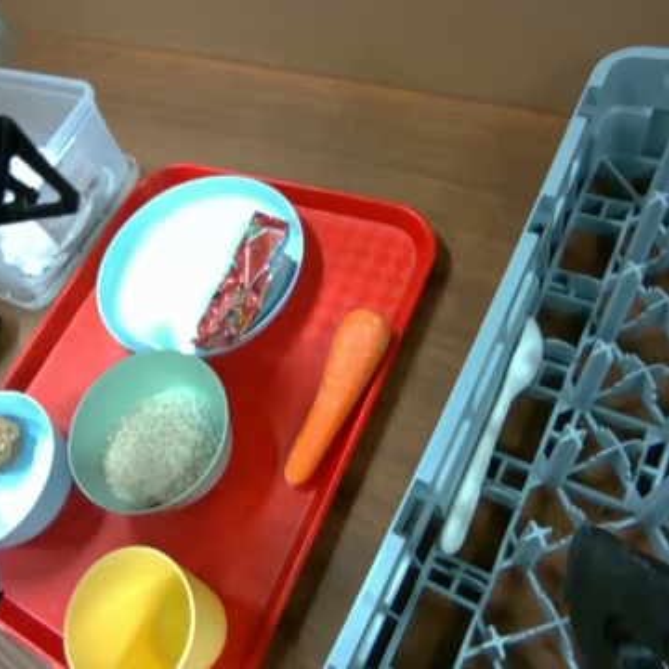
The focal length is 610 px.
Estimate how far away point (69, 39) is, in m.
0.774
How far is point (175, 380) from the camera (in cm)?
45.4
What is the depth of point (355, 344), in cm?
41.4
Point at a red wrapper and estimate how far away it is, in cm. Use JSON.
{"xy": [236, 303], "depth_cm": 47.2}
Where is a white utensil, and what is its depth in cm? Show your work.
Pixel: (530, 350)
Opposite edges: (448, 552), (538, 330)
Size in the image = sqrt((538 - 448)^2 + (552 - 330)^2) = 240 px
Physical size: about 14.8 cm
Depth = focal length * physical size / size in the image = 610 * 14.8 / 240 = 37.6 cm
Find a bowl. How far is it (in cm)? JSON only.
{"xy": [10, 500], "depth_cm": 45.7}
